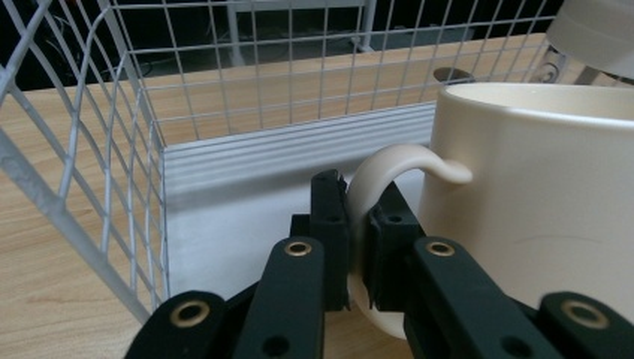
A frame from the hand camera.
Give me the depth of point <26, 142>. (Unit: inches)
I'd say 10.3in.
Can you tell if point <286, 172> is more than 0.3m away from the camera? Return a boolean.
False
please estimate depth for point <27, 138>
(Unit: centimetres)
26.5cm or so.
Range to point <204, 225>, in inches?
Looks like 7.8in.
